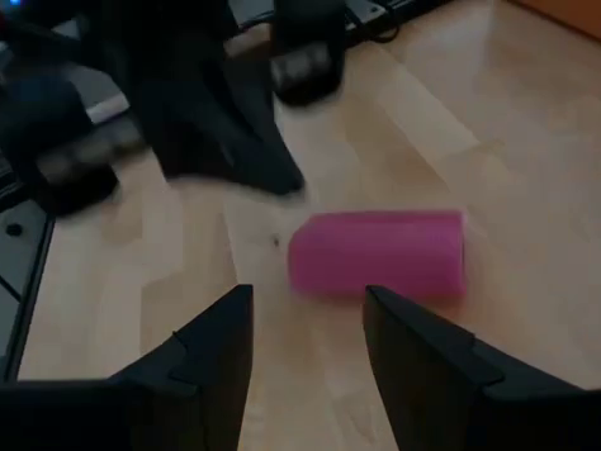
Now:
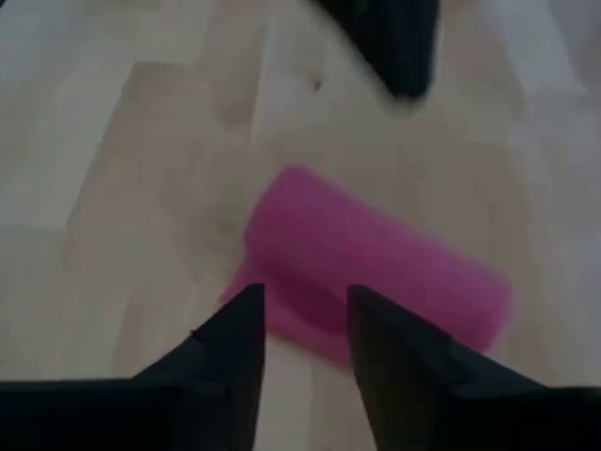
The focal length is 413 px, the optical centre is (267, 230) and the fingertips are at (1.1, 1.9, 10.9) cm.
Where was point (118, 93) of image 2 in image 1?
[140, 296]
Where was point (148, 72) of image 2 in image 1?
[158, 285]
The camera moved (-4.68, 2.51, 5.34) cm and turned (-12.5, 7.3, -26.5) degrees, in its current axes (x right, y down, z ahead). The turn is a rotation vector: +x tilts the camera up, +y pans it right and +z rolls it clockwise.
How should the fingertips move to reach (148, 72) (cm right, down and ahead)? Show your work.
Same point in image 1: (158, 285)
Lens distortion: small
With the camera's turn undone = (158, 285) rotated by (12.5, -7.3, 26.5) degrees = (107, 128)
Disparity in y = 128 - 72 = 56 px
Pixels from centre = 128 - 230 = -102 px
Depth = (focal length · move down - pixels from centre · move ahead) / disparity = (413 · 2.51 - (-102) · 5.34) / 56 = (1036.63 - (-544.68)) / 56 = 1581.31 / 56 = 28.2 cm
Right of the camera = (x - centre x) · depth / focal length = (148 - 267) · 28.2 / 413 = -8.1 cm
Down from the camera = (y - centre y) · depth / focal length = (72 - 230) · 28.2 / 413 = -10.8 cm
From the fingertips = (right, down, depth) - fingertips = (-8.1, -10.8, 28.2) - (1.1, 1.9, 10.9) = (-9.2, -12.7, 17.3) cm
Between the fingers? no
